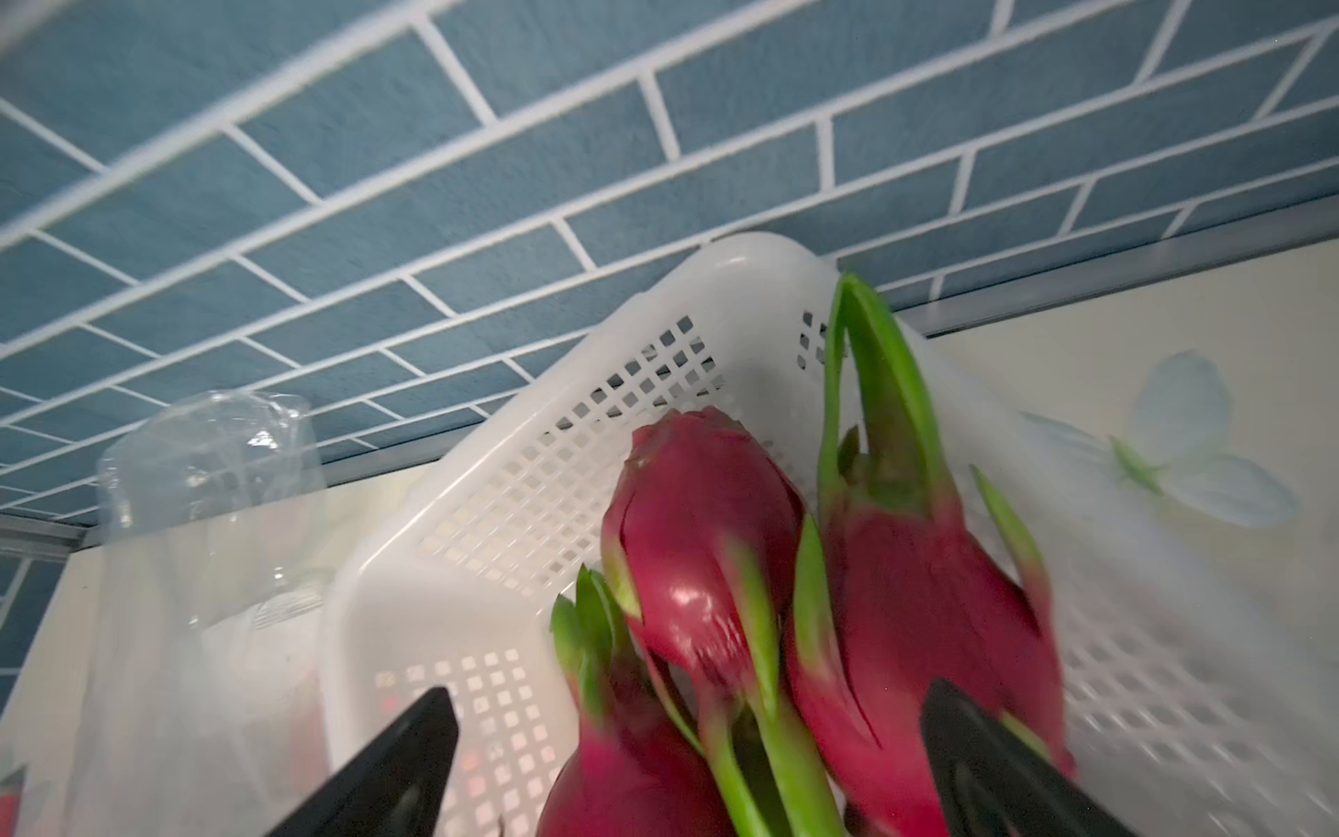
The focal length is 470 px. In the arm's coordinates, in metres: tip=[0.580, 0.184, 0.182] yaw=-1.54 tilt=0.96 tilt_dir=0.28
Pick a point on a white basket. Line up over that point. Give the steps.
White basket: at (1197, 692)
Where the gripper would land: (751, 693)
Error right in the image ≈ 0.124 m
Error up in the image ≈ 0.002 m
Image right, in the arm's axes = (cos(yaw), sin(yaw)) = (cos(-1.54), sin(-1.54)) = (0.031, -1.000)
Image up, in the arm's axes = (-sin(yaw), cos(yaw)) = (1.000, 0.031)
Move = error right * image right + error up * image up = 0.124 * (0.031, -1.000) + 0.002 * (1.000, 0.031) = (0.006, -0.124) m
Target = tip + move = (0.580, 0.184) + (0.006, -0.124) = (0.586, 0.060) m
Length of the move = sqrt(0.006^2 + (-0.124)^2) = 0.124 m
Lined up to begin with (within 0.02 m)? 0.124 >= 0.02, so no
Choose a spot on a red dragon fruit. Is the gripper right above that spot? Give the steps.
Red dragon fruit: at (909, 612)
Where the gripper would land: (751, 693)
Error right in the image ≈ 0.052 m
Error up in the image ≈ 0.021 m
Image right, in the arm's axes = (cos(yaw), sin(yaw)) = (cos(-1.54), sin(-1.54)) = (0.031, -1.000)
Image up, in the arm's axes = (-sin(yaw), cos(yaw)) = (1.000, 0.031)
Move = error right * image right + error up * image up = 0.052 * (0.031, -1.000) + 0.021 * (1.000, 0.031) = (0.023, -0.051) m
Target = tip + move = (0.580, 0.184) + (0.023, -0.051) = (0.603, 0.133) m
Length of the move = sqrt(0.023^2 + (-0.051)^2) = 0.056 m
Lined up (within 0.02 m)? 0.056 >= 0.02, so no
